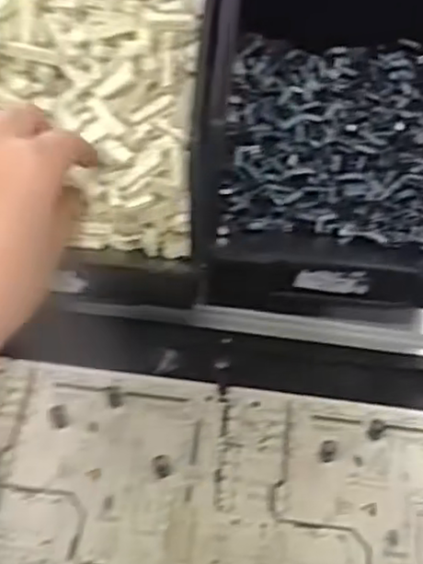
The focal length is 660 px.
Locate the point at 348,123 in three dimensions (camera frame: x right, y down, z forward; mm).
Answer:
(94, -107, 456)

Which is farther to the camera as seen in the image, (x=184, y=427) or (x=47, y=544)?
(x=184, y=427)

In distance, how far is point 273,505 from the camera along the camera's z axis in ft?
1.093

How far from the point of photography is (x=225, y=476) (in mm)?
342

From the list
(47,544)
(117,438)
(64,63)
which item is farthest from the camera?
(64,63)

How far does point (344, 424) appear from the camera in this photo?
0.360m

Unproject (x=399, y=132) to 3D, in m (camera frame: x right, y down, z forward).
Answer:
(0.125, -0.099, 0.443)

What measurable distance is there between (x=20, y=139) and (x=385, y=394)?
23.3 cm

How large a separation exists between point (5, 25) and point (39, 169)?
0.147 m

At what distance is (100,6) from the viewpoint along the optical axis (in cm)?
40.6

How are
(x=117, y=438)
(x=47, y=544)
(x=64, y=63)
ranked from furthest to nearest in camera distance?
1. (x=64, y=63)
2. (x=117, y=438)
3. (x=47, y=544)

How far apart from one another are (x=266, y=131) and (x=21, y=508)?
0.279 metres

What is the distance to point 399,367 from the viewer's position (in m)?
0.383

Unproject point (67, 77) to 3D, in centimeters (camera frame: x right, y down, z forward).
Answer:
(-8.4, -11.8, 40.1)

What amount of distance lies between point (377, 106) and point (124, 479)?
0.304 meters

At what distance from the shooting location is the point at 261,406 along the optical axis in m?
0.366

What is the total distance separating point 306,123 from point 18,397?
25.8 cm

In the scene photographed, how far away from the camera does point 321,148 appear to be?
17.63 inches

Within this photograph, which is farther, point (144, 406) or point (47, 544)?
point (144, 406)

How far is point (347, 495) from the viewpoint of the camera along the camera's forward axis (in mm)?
337

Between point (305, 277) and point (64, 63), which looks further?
point (64, 63)

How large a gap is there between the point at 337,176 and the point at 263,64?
97mm

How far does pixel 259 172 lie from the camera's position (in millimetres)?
429
